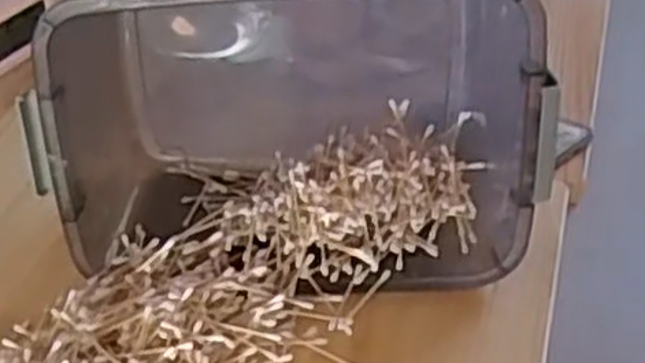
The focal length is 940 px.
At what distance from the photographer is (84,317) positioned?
2.249ft

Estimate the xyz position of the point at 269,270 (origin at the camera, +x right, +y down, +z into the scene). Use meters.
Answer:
(-0.044, 0.072, 0.760)

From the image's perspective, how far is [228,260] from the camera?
764 mm

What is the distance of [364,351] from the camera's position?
0.71m

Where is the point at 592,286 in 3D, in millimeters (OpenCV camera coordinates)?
(412, 163, 1496)

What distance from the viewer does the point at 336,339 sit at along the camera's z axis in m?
0.71

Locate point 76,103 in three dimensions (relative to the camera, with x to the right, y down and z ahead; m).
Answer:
(-0.234, -0.075, 0.879)

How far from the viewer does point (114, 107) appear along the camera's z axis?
904mm

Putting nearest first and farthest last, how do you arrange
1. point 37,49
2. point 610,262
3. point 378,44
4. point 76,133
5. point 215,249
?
point 37,49 → point 215,249 → point 76,133 → point 378,44 → point 610,262

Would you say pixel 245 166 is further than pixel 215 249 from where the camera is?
Yes

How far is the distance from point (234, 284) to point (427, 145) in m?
0.25

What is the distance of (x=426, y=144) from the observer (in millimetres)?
884

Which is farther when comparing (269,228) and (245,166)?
(245,166)

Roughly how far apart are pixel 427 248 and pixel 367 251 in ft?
0.17

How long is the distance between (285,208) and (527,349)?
22.6 cm

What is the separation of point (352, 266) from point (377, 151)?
12.7cm

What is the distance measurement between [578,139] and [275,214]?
330mm

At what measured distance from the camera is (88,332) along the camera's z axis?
67.3 centimetres

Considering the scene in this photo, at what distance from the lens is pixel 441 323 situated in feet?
2.42

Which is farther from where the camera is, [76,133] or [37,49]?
[76,133]

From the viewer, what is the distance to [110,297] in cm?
72.3

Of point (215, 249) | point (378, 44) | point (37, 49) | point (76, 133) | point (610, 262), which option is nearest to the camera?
point (37, 49)

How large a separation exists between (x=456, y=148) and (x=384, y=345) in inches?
9.78
